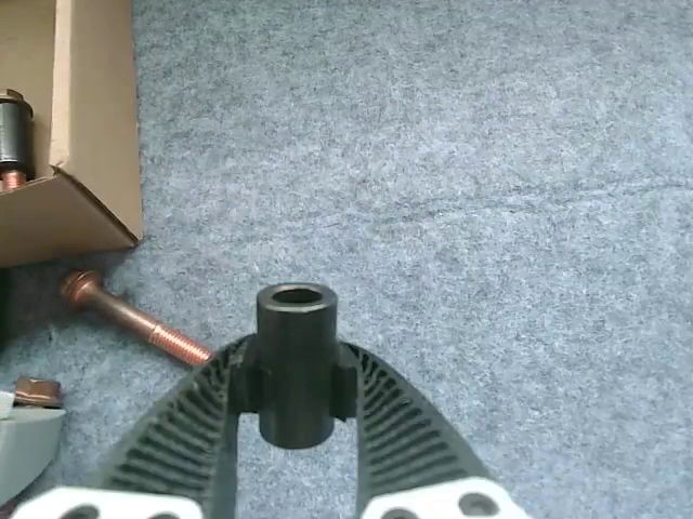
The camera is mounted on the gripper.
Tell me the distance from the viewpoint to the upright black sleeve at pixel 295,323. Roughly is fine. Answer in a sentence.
It's roughly 11 centimeters from the lens.
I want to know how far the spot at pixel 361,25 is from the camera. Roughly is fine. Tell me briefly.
Maybe 27 centimeters.
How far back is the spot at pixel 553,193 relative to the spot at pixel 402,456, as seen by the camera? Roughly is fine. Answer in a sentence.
My estimate is 14 centimeters.
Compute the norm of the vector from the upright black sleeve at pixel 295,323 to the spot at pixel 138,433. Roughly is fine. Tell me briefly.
approx 4 centimeters
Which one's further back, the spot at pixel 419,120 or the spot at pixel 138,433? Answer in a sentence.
I think the spot at pixel 419,120.
